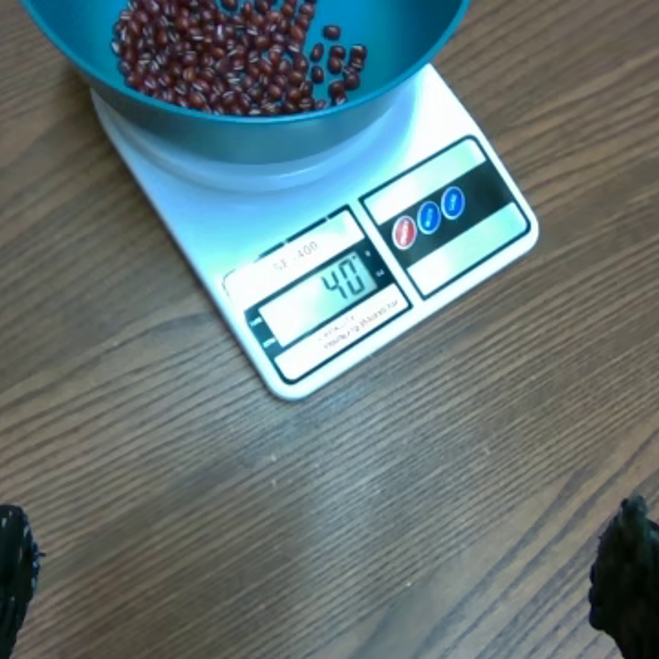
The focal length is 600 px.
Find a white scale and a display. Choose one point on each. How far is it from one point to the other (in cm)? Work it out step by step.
White scale: pixel (337, 240), depth ≈ 26.8 cm
Display: pixel (337, 284), depth ≈ 26.5 cm
Difference across the image ≈ 2.0 cm
Depth difference = 26.8 - 26.5 = 0.3 cm
Distance = √(difference across the image² + depth difference²) = √(2.0² + 0.3²) = 2.0 cm
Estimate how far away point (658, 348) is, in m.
0.295
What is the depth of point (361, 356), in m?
0.263
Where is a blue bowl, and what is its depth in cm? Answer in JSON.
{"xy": [403, 28], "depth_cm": 25.7}
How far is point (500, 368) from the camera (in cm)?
28.4
